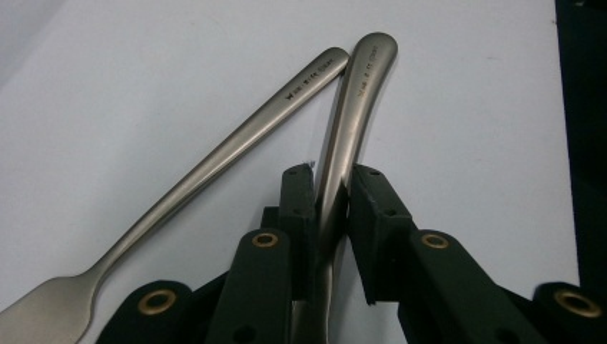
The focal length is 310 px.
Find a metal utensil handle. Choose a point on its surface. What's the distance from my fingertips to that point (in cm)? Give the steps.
Where the fingertips would meet: at (330, 192), depth ≈ 11.4 cm
Metal utensil handle: at (327, 65), depth ≈ 13.6 cm
Forward = object depth - fingertip depth = 13.6 - 11.4 = 2.2 cm
Right of the fingertips ≈ 0.1 cm
Down from the fingertips ≈ -5.4 cm
Total distance = √(forward² + right² + down²) = √(2.2² + 0.1² + (-5.4)²) = 5.8 cm
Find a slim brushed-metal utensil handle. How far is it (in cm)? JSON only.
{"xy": [374, 53], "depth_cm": 13.6}
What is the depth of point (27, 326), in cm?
9.5
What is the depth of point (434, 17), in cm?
15.4
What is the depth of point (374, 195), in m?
0.08
